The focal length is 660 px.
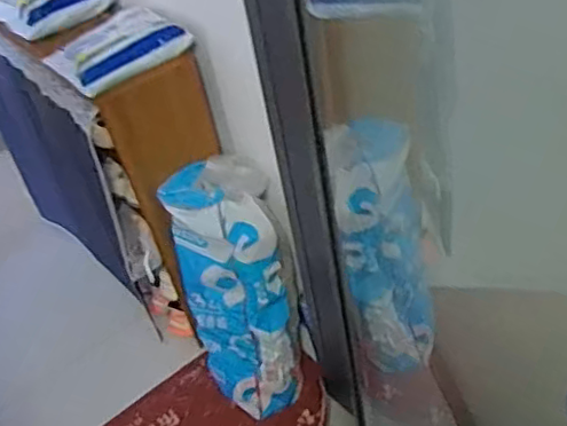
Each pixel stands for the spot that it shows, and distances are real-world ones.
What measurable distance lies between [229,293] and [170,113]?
427mm

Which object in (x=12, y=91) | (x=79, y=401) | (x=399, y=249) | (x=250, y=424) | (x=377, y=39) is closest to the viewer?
(x=377, y=39)

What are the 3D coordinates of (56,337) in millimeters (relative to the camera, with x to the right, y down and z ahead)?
(-711, 395, 2130)

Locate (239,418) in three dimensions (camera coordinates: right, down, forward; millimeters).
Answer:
(-109, 522, 1658)

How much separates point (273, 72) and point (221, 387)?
0.929 meters

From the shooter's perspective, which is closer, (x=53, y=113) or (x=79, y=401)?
(x=53, y=113)

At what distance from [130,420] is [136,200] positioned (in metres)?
0.577

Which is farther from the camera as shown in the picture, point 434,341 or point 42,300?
point 42,300

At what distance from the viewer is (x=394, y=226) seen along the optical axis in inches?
57.66

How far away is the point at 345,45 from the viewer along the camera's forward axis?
1.333 meters

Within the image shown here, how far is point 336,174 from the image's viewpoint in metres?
1.480

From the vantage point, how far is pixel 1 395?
1.899 metres

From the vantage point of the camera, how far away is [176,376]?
177.8cm

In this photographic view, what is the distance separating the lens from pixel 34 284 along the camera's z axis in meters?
2.163

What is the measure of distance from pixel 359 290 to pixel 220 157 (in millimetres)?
458

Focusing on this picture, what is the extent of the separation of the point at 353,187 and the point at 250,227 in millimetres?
251

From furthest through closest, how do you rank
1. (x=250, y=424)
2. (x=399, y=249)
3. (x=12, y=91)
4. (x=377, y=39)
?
1. (x=12, y=91)
2. (x=250, y=424)
3. (x=399, y=249)
4. (x=377, y=39)

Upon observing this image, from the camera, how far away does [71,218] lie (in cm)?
222.7

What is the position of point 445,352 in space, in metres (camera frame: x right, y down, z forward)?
(0.396, 0.342, 1.581)

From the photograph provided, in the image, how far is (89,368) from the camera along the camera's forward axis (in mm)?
2161

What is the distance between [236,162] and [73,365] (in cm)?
97.5

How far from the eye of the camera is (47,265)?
221.5 cm

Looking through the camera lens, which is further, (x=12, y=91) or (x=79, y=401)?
(x=79, y=401)
